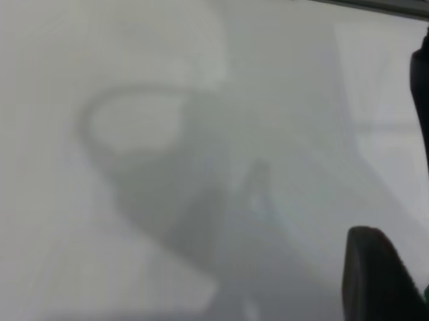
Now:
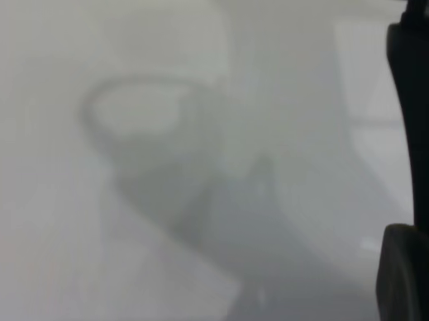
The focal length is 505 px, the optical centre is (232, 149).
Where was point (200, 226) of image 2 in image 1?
[181, 223]
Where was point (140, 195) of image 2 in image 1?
[120, 193]
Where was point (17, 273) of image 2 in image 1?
out of view
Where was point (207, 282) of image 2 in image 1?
[188, 280]
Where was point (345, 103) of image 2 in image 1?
[327, 99]
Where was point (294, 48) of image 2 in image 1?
[277, 43]
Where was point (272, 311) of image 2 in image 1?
[253, 308]
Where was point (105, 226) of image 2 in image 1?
[84, 224]
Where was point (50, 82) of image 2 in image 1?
[27, 77]
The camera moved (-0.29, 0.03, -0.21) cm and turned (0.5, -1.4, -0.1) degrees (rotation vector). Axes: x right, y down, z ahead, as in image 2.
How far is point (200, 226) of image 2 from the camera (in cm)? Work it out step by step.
Same point in image 1: (181, 223)
Lens distortion: small
Corrected for the turn = (181, 223) rotated by (-0.5, 1.4, 0.1) degrees = (193, 227)
Shift in x = 193 - 200 = -7 px, too small to triangulate
Estimated depth ≈ 24.1 cm
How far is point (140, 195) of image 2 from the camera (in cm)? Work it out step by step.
Same point in image 1: (120, 193)
Lens distortion: small
Corrected for the turn = (120, 193) rotated by (-0.5, 1.4, 0.1) degrees = (133, 197)
Shift in x = 133 - 140 = -7 px, too small to triangulate
Estimated depth ≈ 24.3 cm
